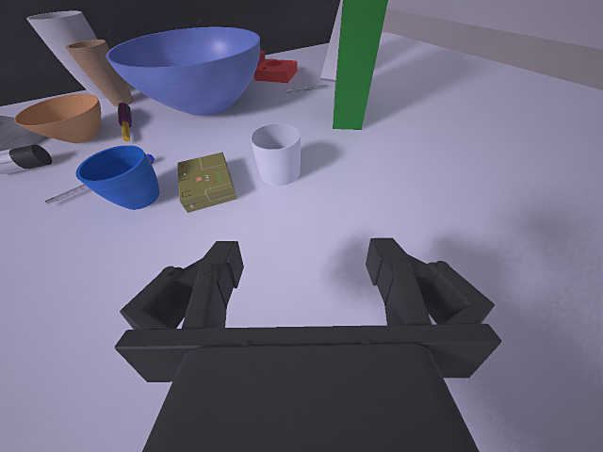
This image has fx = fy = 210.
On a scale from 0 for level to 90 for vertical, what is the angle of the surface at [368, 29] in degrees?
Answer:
90 degrees.
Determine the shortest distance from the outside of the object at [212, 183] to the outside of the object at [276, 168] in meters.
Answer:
0.033 m.
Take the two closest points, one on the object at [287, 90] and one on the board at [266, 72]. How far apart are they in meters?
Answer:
0.045 m.
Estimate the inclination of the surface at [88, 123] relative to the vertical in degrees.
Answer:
33 degrees.
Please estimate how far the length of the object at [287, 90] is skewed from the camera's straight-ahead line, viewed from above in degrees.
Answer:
77 degrees.
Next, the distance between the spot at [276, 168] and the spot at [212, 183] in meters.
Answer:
0.070 m.
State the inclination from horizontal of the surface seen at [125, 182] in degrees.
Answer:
87 degrees.
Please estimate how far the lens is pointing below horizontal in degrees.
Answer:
53 degrees.
